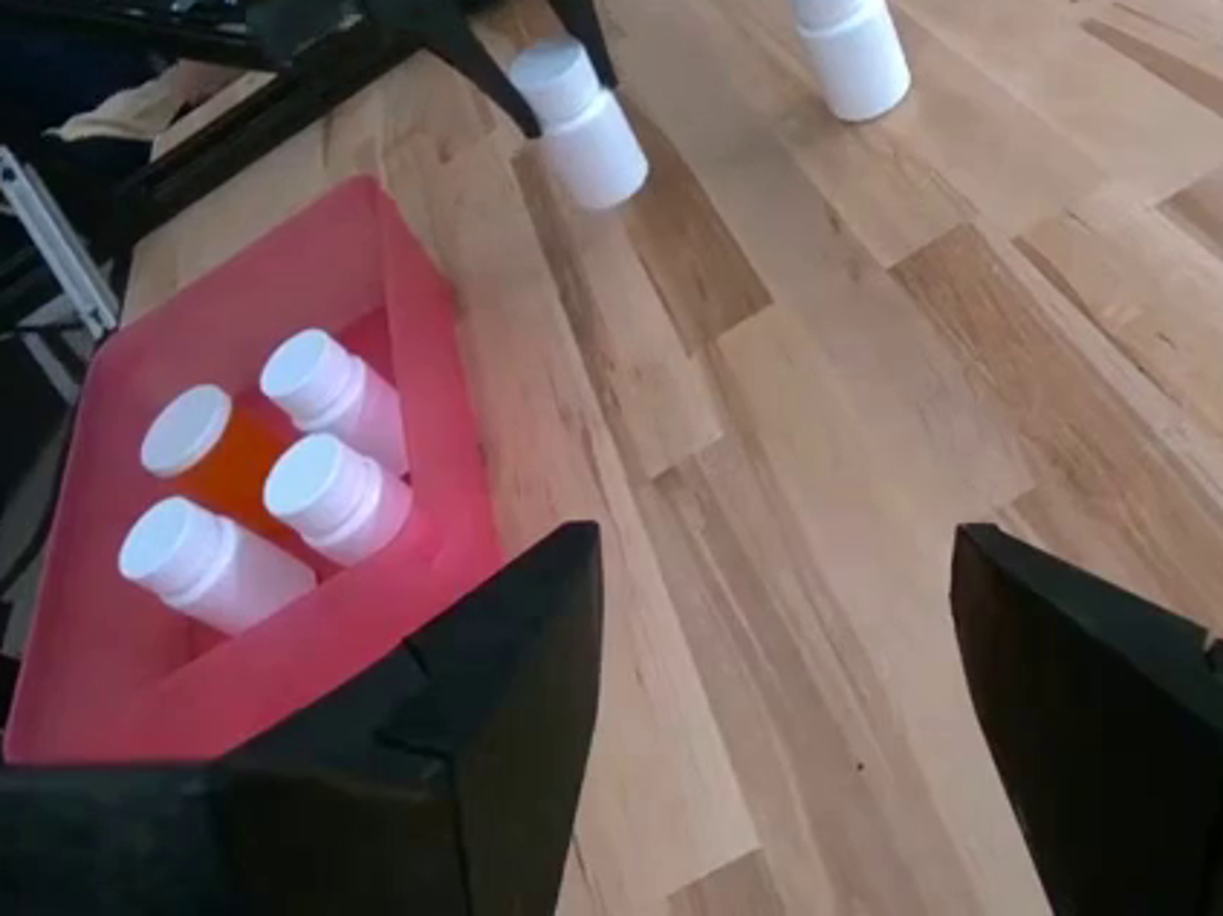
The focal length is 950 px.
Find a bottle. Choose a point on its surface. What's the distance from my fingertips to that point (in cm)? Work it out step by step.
Where the fingertips would meet: at (787, 557), depth ≈ 10.9 cm
Bottle: at (585, 137), depth ≈ 41.5 cm
Forward = object depth - fingertip depth = 41.5 - 10.9 = 30.6 cm
Right of the fingertips ≈ -5.9 cm
Down from the fingertips ≈ -13.3 cm
Straight-line distance = √(forward² + right² + down²) = √(30.6² + (-5.9)² + (-13.3)²) = 33.9 cm
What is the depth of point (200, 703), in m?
0.346
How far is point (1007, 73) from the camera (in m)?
0.416
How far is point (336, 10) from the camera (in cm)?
35.0
